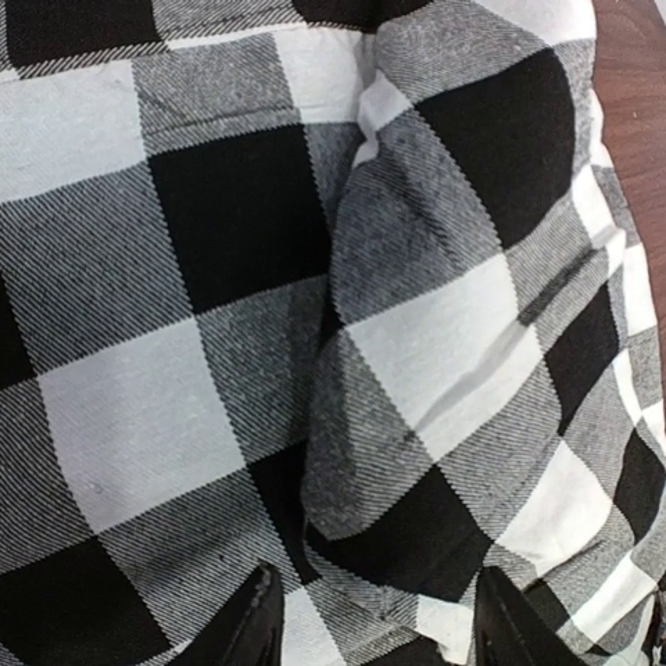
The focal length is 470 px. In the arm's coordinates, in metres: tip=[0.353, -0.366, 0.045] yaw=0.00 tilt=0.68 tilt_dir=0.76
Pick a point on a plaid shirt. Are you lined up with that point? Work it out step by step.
Plaid shirt: at (283, 276)
Where the gripper would land, going straight down: (357, 571)
Error right in the image ≈ -0.012 m
Error up in the image ≈ 0.070 m
Image right, in the arm's axes = (cos(yaw), sin(yaw)) = (cos(0.00), sin(0.00)) = (1.000, 0.000)
Image up, in the arm's axes = (-sin(yaw), cos(yaw)) = (0.000, 1.000)
Move = error right · image right + error up · image up = -0.012 · (1.000, 0.000) + 0.070 · (0.000, 1.000) = (-0.012, 0.070) m
New position = tip + move = (0.353, -0.366) + (-0.012, 0.070) = (0.341, -0.296) m
Length of the move = √((-0.012)² + 0.070²) = 0.071 m
Lined up (within 0.02 m)? 0.071 ≥ 0.02, so no
